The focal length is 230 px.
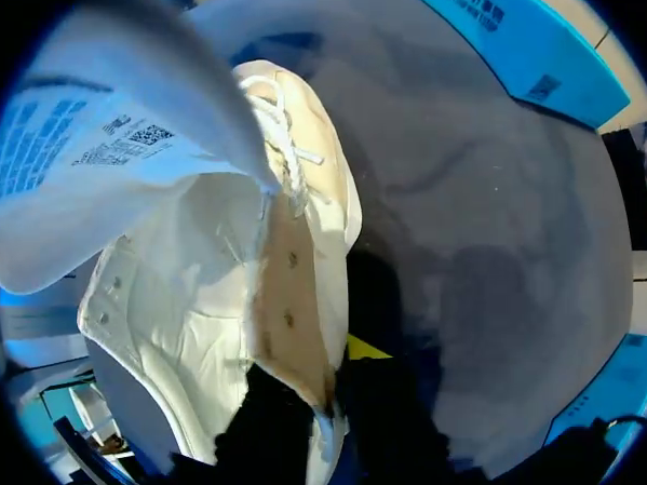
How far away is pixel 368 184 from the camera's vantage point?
15.8cm

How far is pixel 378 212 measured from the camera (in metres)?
0.155

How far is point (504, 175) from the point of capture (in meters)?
0.148

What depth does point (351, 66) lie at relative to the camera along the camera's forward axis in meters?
0.178

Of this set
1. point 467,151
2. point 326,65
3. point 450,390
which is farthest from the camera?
point 326,65

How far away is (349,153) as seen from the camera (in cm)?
16.3

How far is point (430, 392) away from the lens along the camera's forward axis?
0.132 metres

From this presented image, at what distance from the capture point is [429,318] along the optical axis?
0.463 ft

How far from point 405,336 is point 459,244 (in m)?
0.077

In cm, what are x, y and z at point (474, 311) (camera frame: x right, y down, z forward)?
(11.3, 5.1, 13.7)

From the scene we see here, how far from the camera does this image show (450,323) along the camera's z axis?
0.138 m

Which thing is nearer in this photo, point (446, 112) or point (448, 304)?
point (448, 304)

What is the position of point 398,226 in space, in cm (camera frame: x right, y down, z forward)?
(5.2, -1.2, 15.2)

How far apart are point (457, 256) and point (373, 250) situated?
6.4cm

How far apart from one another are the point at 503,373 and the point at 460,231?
134 millimetres

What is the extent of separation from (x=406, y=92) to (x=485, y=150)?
0.089 meters

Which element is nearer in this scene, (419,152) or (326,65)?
(419,152)
